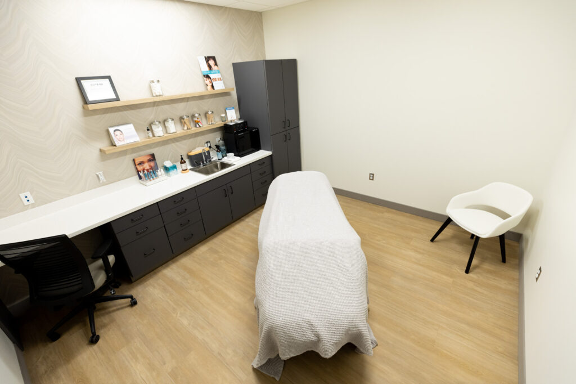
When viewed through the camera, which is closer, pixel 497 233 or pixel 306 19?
pixel 497 233

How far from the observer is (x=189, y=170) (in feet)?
10.4

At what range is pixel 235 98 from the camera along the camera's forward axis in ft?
12.4

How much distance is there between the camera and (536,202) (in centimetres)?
242

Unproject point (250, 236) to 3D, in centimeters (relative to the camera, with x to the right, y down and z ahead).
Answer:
(-50, 58, 318)

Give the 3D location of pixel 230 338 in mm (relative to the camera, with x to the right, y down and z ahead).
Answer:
(-460, 1181, 1948)

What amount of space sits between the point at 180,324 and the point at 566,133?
12.4ft

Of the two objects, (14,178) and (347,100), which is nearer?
(14,178)

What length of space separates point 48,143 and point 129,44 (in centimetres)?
130

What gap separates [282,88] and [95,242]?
304cm

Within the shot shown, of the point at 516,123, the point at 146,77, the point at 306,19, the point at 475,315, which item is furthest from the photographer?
the point at 306,19

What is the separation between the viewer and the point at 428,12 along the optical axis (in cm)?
253

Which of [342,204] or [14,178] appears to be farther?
[342,204]

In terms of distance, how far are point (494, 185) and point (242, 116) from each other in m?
3.35

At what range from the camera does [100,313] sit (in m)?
2.23

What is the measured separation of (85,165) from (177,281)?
1547 millimetres

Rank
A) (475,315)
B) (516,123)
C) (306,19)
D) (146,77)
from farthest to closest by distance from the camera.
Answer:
1. (306,19)
2. (146,77)
3. (516,123)
4. (475,315)

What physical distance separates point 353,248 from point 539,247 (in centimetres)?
166

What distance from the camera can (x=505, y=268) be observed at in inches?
93.7

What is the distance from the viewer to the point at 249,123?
3.78m

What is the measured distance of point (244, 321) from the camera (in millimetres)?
2080

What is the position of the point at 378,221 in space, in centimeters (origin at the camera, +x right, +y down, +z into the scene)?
(123, 40, 328)

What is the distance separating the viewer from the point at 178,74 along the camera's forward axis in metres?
3.06
